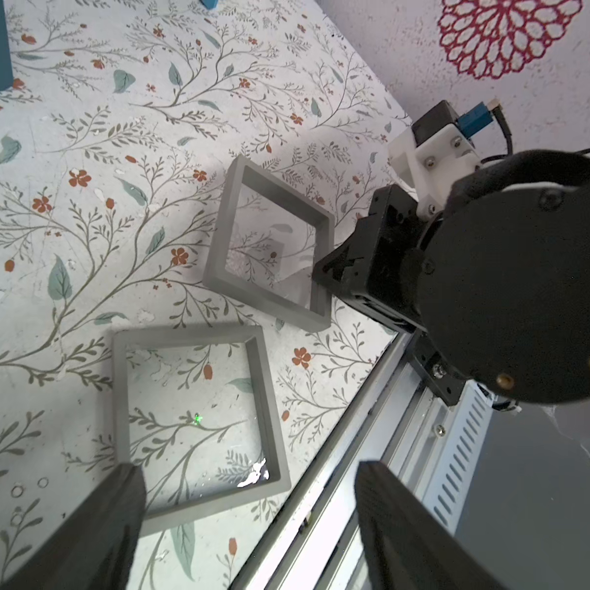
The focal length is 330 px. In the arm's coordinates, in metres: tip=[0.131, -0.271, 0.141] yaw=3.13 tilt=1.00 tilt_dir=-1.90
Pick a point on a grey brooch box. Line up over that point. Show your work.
Grey brooch box: pixel (171, 517)
Spot straight below the gripper: (162, 470)
Gap right in the picture ≈ 0.004 m
Gap up in the picture ≈ -0.022 m
Picture right, in the arm's axes = (cos(yaw), sin(yaw)) = (cos(3.13), sin(3.13)) = (-1.000, 0.012)
Picture up, in the arm's axes = (-sin(yaw), cos(yaw)) = (-0.012, -1.000)
Move = gap right × picture right + gap up × picture up = 0.004 × (-1.000, 0.012) + (-0.022) × (-0.012, -1.000) = (-0.004, 0.022) m
Target = tip + move = (0.131, -0.271) + (-0.004, 0.022) = (0.127, -0.249) m
Distance to move = √((-0.004)² + 0.022²) = 0.022 m
Lined up before the move (within 0.02 m)? 0.022 ≥ 0.02, so no
